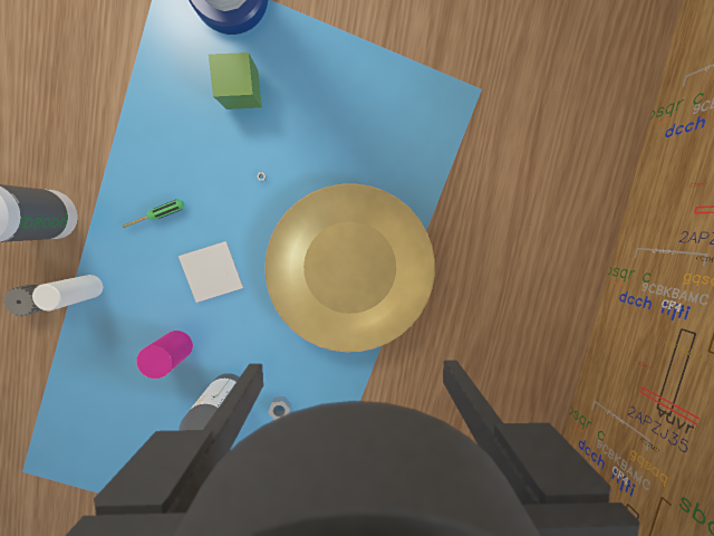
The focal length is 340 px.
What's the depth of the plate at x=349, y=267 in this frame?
Approximately 442 millimetres.

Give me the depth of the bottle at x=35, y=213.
Approximately 367 millimetres.

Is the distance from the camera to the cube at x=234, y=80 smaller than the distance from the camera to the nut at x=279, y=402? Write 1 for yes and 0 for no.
1

